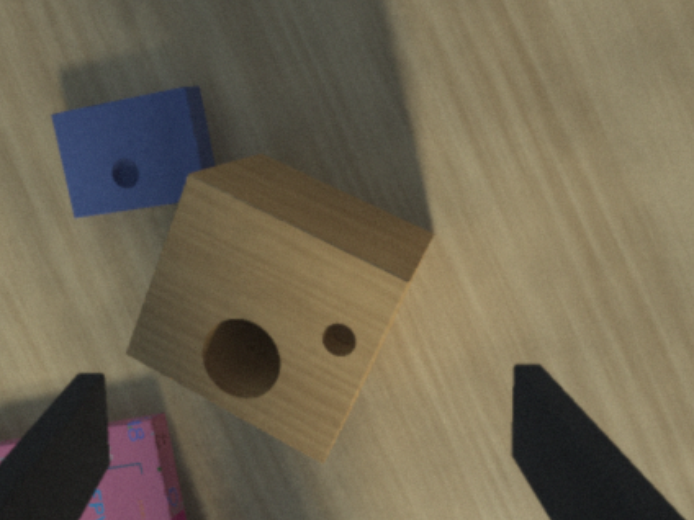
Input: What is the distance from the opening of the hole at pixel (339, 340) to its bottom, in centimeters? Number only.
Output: 1.1
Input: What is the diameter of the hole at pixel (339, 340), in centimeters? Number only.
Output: 1.1
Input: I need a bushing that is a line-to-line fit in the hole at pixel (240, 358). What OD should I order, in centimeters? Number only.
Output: 2.7
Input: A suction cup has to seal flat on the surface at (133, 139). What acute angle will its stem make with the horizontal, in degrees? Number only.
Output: 90
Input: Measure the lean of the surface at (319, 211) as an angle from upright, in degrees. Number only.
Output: 0
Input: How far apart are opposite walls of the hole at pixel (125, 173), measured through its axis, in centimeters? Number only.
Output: 1.3
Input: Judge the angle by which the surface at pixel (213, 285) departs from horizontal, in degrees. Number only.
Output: 0
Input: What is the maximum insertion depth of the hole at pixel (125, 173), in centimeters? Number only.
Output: 0.6
